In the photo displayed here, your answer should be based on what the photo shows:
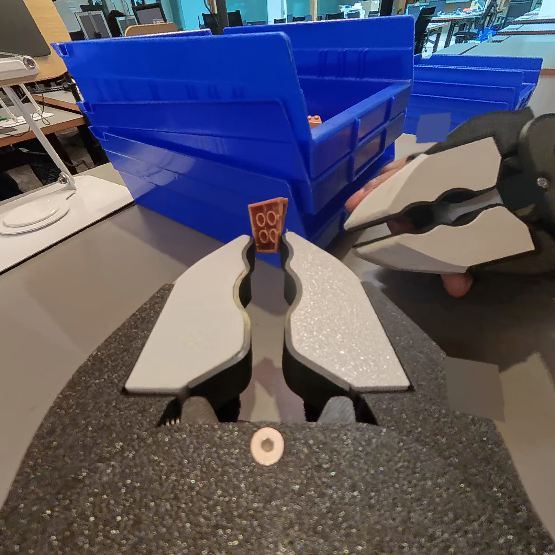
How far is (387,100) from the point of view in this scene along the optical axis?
0.758 ft

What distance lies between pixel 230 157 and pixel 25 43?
350mm

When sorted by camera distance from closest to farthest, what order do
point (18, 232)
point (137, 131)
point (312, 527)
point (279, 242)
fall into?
point (312, 527) < point (279, 242) < point (137, 131) < point (18, 232)

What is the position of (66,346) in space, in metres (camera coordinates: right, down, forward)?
(-0.166, 0.052, 0.217)

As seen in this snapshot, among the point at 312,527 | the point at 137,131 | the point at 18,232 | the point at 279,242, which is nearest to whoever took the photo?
the point at 312,527

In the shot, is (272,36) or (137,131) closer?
(272,36)

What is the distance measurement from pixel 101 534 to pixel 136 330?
1.74 inches

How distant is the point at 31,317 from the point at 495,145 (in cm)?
36.1

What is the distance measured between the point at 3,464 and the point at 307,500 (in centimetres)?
21.3

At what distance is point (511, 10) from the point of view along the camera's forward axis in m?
4.630

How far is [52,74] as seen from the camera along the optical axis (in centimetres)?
33.7

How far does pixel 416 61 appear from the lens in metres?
0.688

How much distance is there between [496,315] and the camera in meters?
0.223

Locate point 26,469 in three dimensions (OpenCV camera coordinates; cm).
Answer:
(-4.6, 3.5, 5.2)

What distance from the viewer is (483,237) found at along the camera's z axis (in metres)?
0.143

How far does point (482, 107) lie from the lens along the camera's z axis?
1.872 ft

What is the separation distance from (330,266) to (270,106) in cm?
11.3

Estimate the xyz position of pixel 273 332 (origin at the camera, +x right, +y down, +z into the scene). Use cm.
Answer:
(-0.4, 4.1, 22.0)

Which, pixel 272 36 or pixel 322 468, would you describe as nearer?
pixel 322 468

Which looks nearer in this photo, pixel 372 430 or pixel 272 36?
pixel 372 430

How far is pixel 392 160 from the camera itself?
0.323m

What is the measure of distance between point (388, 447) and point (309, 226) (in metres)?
0.183

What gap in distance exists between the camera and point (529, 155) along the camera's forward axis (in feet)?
0.477
